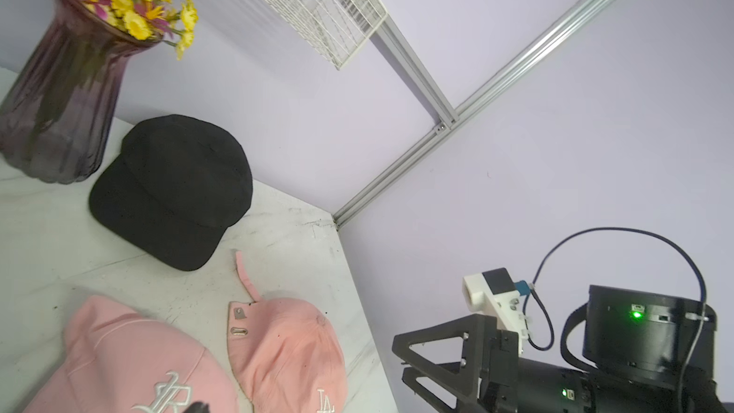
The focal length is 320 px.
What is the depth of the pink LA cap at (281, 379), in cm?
43.9
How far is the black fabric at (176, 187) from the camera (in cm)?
49.7
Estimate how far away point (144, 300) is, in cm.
39.5
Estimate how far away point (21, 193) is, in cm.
35.5
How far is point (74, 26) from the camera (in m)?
0.284
